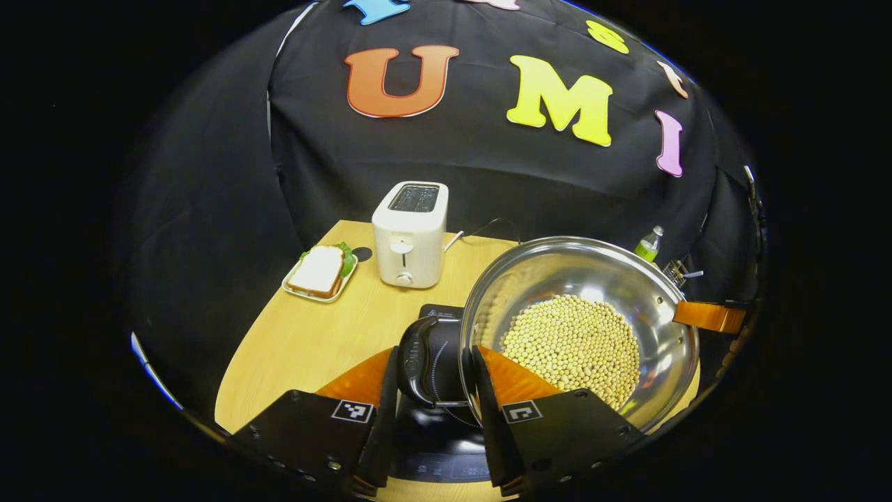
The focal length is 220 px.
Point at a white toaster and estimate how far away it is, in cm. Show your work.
Location: (410, 213)
Endpoints: (373, 231), (442, 236)
Size in pixels = sqrt((442 - 373)**2 + (236 - 231)**2) = 69 px
Real size ~ 10.9 cm
Distance from the camera = focal length * real size / size in pixels = 220 * 10.9 / 69 = 34.8 cm
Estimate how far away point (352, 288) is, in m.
0.391
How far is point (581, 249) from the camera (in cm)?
22.0
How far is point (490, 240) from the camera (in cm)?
57.6
